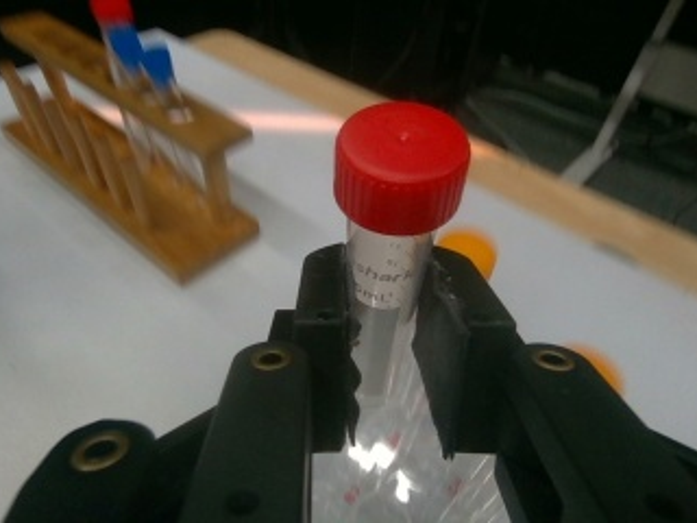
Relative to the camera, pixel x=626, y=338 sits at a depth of 29.4 centimetres.
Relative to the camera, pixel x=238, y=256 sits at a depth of 31.6 centimetres.
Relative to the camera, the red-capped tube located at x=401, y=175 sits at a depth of 5.5 centimetres.
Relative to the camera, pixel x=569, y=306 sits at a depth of 30.9 centimetres.
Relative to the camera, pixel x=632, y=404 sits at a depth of 26.2 centimetres.
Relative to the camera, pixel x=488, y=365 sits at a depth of 7.5 centimetres.
